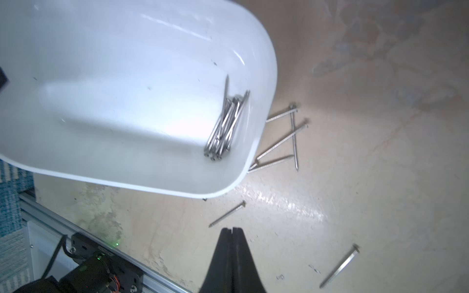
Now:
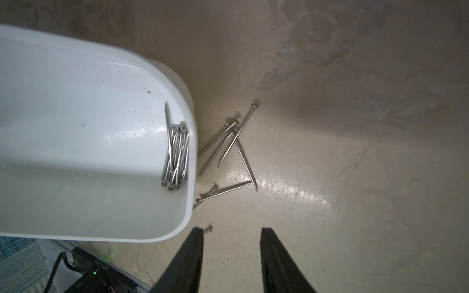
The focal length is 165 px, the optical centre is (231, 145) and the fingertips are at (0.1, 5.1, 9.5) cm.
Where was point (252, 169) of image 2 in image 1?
[296, 145]
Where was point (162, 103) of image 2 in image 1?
[223, 76]
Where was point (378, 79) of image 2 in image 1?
[411, 73]
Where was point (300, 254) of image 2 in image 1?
[330, 227]
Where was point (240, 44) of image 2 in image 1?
[301, 38]
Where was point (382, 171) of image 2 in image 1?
[410, 147]
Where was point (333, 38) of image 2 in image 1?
[378, 40]
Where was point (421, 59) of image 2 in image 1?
[443, 60]
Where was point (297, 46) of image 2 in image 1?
[349, 43]
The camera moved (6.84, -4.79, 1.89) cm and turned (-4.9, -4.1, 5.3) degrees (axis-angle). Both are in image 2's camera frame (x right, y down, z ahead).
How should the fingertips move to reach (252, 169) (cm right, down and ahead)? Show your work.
In image 1: (296, 145)
Lens distortion: small
Without the rotation = (296, 145) rotated by (4.9, 4.1, -5.3) degrees = (309, 124)
Disparity in x = 309 - 252 = 57 px
Pixels from centre = 309 - 231 = 78 px
Depth = (focal length * move right - pixels from centre * move ahead) / disparity = (165 * 6.84 - 78 * 1.89) / 57 = (1128.6 - 147.42) / 57 = 981.18 / 57 = 17.2 cm
Right of the camera ~ 2.2 cm
Down from the camera ~ 2.3 cm
From the fingertips = (right, down, depth) - fingertips = (2.2, 2.3, 17.2) - (0.1, 5.1, 9.5) = (2.1, -2.8, 7.7) cm
Would closing now pinch that exact spot? no
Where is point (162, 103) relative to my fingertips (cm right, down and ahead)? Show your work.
In image 1: (223, 76)
Lens distortion: small
Without the rotation = (223, 76) rotated by (4.9, 4.1, -5.3) degrees = (227, 60)
Disparity in x = 227 - 162 = 65 px
Pixels from centre = 227 - 231 = -4 px
Depth = (focal length * move right - pixels from centre * move ahead) / disparity = (165 * 6.84 - (-4) * 1.89) / 65 = (1128.6 - (-7.56)) / 65 = 1136.16 / 65 = 17.5 cm
Right of the camera ~ -7.4 cm
Down from the camera ~ -4.1 cm
From the fingertips = (right, down, depth) - fingertips = (-7.4, -4.1, 17.5) - (0.1, 5.1, 9.5) = (-7.5, -9.2, 8.0) cm
Would closing now pinch that exact spot? no
